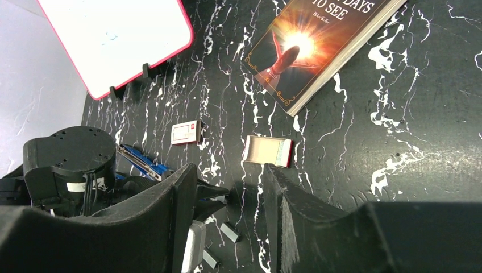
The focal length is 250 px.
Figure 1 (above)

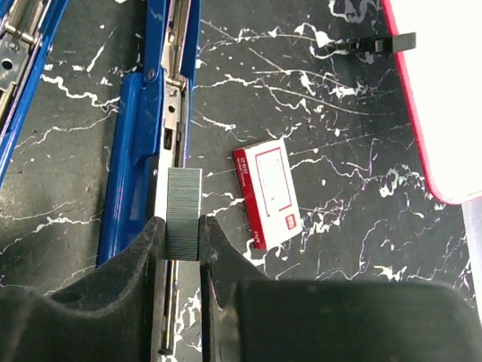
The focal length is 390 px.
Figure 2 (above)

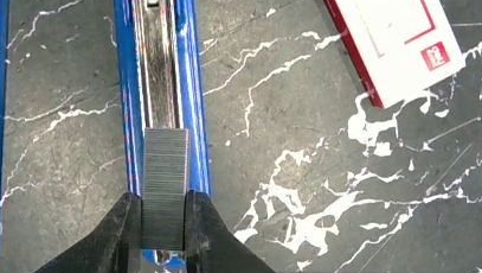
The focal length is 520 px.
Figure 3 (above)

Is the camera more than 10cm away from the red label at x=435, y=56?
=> Yes
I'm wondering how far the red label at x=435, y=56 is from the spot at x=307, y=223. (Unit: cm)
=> It's about 9.0cm.
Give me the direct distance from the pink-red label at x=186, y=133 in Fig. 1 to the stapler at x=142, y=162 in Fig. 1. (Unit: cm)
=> Looks like 13.1cm.
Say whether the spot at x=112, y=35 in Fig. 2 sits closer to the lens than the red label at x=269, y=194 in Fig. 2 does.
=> Yes
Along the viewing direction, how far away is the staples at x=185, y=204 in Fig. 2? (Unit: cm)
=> Roughly 14.4cm from the viewpoint.
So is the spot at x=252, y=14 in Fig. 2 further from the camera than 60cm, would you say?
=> No
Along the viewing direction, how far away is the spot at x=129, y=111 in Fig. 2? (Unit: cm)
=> 19.8cm or so.
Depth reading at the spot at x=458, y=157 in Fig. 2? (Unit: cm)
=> 34.6cm from the camera.
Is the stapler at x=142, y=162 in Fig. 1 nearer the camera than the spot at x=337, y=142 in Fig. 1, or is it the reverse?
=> Looks like the spot at x=337, y=142 in Fig. 1.
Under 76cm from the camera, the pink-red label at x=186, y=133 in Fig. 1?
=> Yes
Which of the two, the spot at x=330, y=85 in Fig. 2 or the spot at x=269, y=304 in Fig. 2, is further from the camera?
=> Probably the spot at x=330, y=85 in Fig. 2.
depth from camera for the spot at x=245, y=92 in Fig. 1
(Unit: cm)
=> Around 41.0cm.
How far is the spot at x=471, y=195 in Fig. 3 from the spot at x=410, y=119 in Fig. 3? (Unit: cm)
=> I'd say 4.7cm.
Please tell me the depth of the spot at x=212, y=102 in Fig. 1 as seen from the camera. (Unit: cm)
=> The camera is 45.3cm from the spot at x=212, y=102 in Fig. 1.
